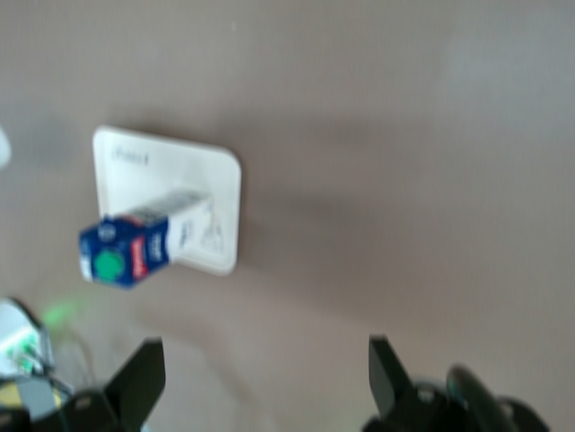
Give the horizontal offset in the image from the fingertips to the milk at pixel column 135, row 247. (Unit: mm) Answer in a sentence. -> It comes to 187 millimetres left.
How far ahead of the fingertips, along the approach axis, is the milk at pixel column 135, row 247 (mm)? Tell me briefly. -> Looks like 287 millimetres.
